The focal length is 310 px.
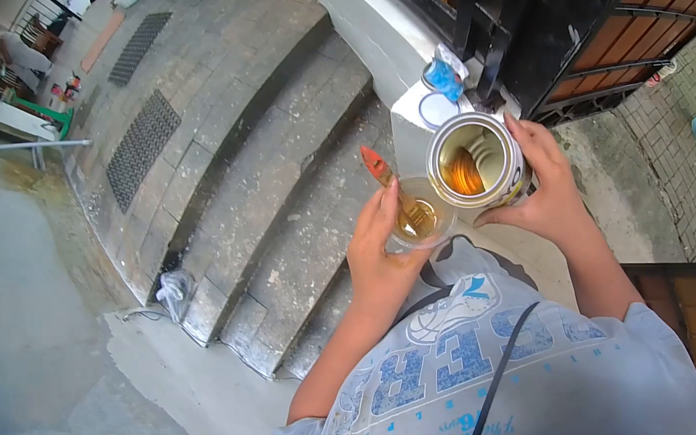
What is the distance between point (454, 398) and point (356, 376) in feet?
0.471

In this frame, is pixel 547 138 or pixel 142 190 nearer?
pixel 547 138

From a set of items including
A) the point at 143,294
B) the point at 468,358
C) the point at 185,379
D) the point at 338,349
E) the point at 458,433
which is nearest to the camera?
the point at 458,433

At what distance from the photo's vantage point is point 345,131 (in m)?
1.258

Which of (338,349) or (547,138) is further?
(338,349)

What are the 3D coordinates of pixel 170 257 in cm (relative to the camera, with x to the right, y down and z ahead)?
(-77.5, 16.9, 115.5)

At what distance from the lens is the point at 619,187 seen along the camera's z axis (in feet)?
4.731

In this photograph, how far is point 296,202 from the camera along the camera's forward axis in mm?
1287

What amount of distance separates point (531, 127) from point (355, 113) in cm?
103.0

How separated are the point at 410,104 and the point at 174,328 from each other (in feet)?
4.197

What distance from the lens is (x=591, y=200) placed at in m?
1.422

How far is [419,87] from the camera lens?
2.015 ft

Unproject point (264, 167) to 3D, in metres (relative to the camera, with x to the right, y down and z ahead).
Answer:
(-0.337, -0.196, 1.177)

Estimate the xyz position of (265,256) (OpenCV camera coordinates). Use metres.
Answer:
(-0.361, 0.168, 1.293)

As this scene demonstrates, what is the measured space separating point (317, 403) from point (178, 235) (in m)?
1.040

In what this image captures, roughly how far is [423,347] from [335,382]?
0.466 feet

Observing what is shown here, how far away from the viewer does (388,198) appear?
32.9 centimetres

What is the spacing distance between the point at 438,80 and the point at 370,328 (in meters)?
0.537

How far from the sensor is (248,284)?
4.176 ft

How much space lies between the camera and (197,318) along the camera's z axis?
3.861 feet

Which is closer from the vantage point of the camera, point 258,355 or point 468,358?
point 468,358

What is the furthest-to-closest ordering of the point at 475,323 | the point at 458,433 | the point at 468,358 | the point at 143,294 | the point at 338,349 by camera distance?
the point at 143,294
the point at 338,349
the point at 475,323
the point at 468,358
the point at 458,433

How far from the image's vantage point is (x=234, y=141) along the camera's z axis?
1.165m
